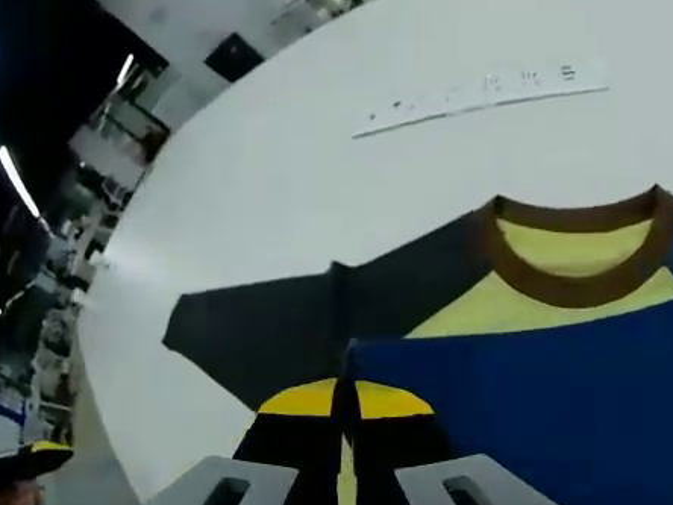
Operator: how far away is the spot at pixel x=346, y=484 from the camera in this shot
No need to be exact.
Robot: 18 centimetres
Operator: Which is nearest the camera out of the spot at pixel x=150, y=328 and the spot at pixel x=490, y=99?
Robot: the spot at pixel x=490, y=99
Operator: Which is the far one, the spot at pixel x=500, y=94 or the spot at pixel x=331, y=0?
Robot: the spot at pixel x=331, y=0
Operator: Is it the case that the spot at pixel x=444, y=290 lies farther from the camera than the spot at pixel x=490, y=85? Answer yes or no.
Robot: no
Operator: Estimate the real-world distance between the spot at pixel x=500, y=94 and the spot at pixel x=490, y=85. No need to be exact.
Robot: 2 centimetres
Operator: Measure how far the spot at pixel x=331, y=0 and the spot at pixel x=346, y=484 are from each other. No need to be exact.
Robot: 349 centimetres
